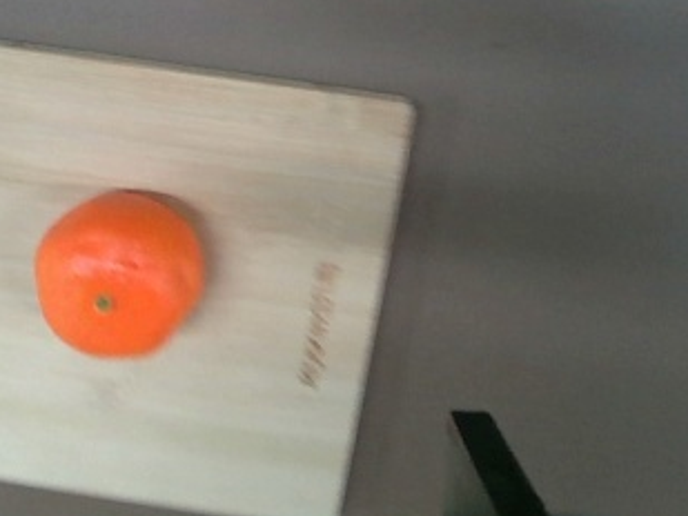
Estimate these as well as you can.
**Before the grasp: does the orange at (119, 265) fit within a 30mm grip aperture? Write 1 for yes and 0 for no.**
0

